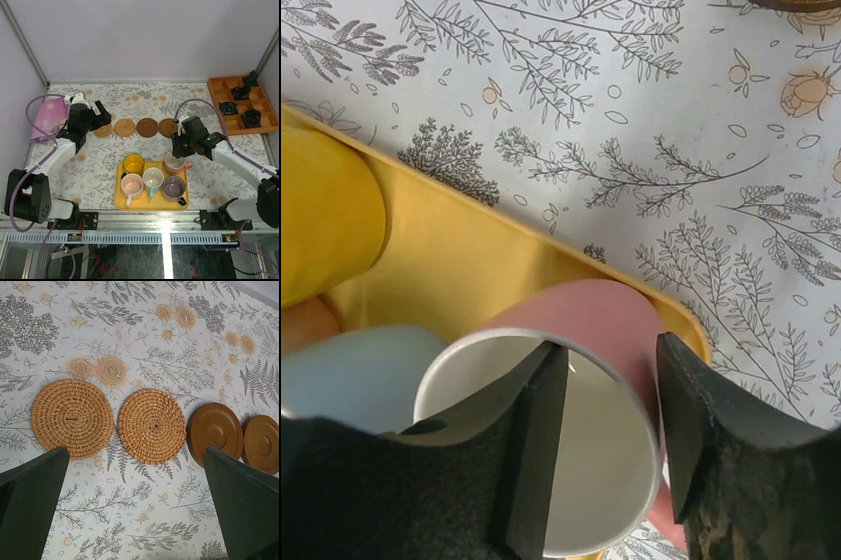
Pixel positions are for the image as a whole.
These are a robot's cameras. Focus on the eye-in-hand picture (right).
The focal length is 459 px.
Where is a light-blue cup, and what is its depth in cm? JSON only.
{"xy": [343, 373], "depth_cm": 18.9}
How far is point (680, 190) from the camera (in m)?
0.216
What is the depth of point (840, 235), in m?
0.207
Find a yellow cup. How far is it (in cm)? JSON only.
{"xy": [307, 223], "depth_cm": 19.2}
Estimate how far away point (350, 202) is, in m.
0.217
